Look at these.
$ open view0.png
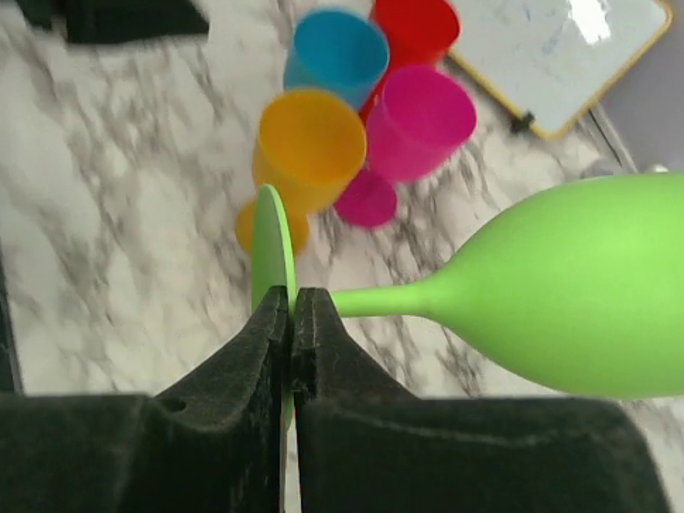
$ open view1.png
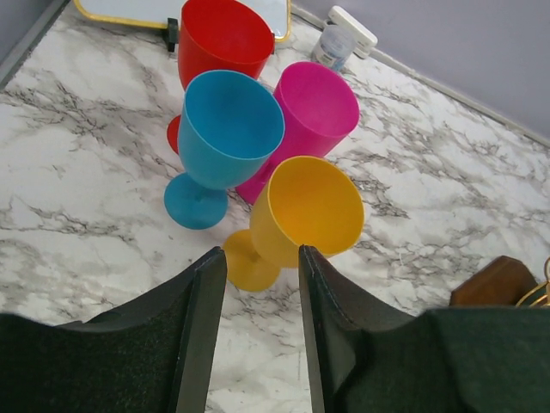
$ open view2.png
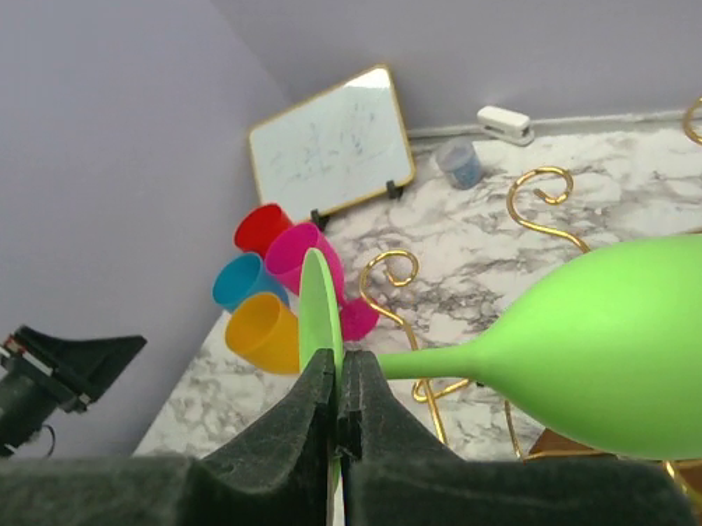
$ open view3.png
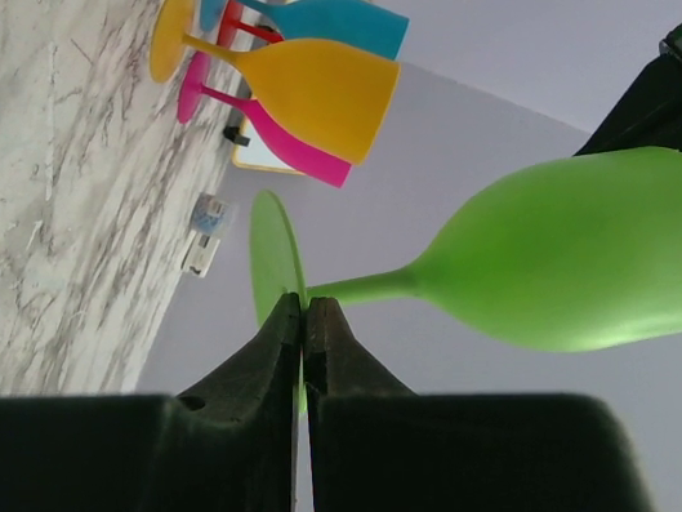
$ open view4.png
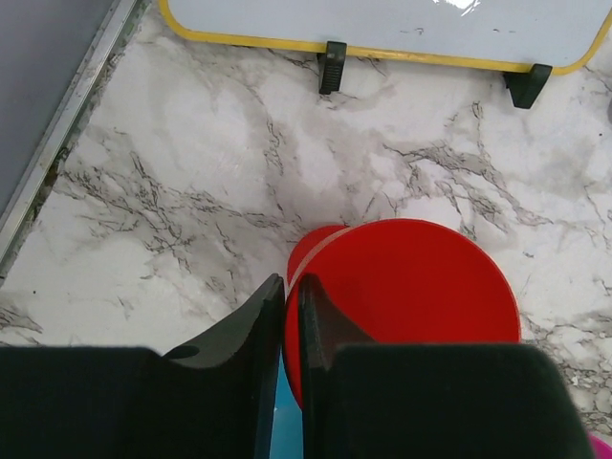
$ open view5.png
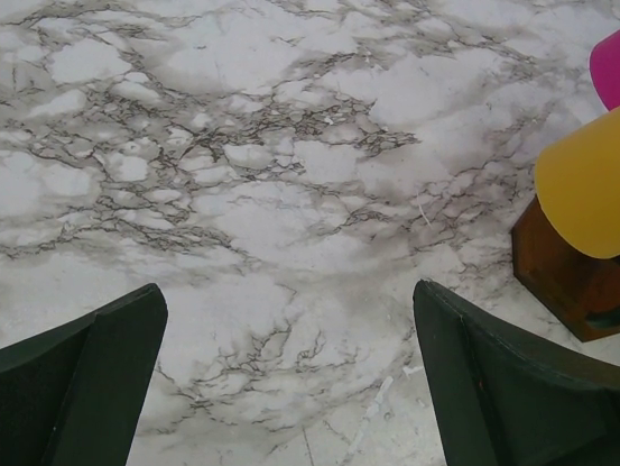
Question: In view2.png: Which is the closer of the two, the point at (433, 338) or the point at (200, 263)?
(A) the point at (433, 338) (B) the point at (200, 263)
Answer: A

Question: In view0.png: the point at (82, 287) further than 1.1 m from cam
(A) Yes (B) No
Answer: B

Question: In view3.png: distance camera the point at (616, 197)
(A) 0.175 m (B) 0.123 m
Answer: A

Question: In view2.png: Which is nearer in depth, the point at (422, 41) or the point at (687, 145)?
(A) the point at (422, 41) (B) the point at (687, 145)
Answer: B

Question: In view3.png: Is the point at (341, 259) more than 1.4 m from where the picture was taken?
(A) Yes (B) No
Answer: B

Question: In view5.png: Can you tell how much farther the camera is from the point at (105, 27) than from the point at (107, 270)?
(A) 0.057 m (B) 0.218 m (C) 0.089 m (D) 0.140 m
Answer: A

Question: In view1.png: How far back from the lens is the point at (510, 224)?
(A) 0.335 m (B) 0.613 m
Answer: B

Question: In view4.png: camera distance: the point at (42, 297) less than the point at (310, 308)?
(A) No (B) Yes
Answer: A

